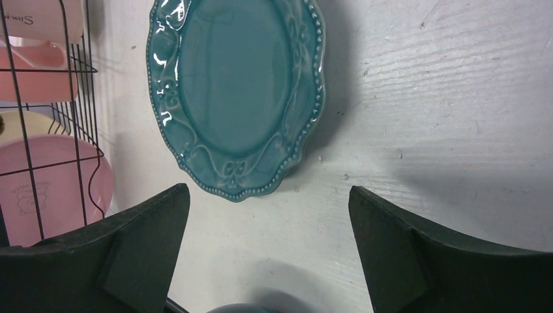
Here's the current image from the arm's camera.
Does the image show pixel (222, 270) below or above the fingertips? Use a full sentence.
Pixel (222, 270) appears below the fingertips in the image.

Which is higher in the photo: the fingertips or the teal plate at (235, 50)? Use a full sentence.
In the photo, the teal plate at (235, 50) appears higher than the fingertips.

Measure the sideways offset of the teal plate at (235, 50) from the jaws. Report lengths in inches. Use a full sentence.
The horizontal offset in the image from the tool tip to the teal plate at (235, 50) is 1.1 inches left.

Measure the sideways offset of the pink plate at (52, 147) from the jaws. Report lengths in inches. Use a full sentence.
The horizontal offset in the image from the tool tip to the pink plate at (52, 147) is 10.9 inches left.

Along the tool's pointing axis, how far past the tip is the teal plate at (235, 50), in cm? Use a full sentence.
Moving straight along its axis, the tool tip reaches the level of the teal plate at (235, 50) after 12.2 centimeters.

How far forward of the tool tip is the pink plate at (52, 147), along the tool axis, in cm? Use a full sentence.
To be level with the pink plate at (52, 147), the gripper must still advance 15.4 centimeters.

